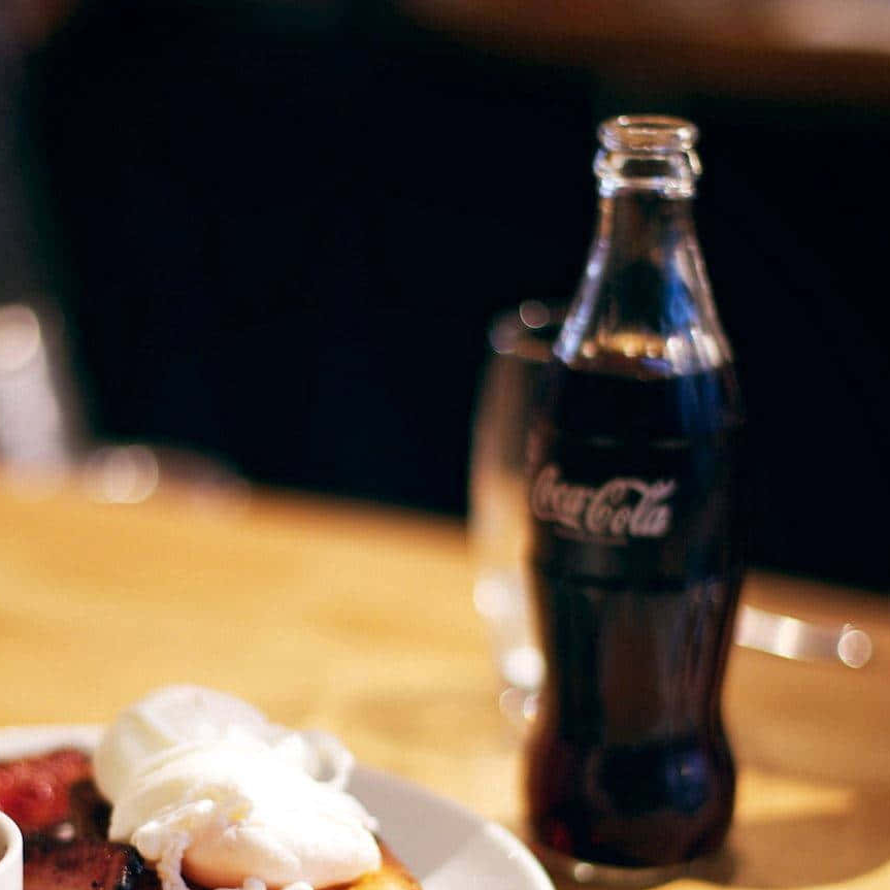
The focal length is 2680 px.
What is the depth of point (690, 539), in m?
0.74
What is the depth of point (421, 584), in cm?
102.1
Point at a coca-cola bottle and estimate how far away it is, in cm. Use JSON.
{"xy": [634, 533], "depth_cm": 73.4}
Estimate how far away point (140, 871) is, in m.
0.69
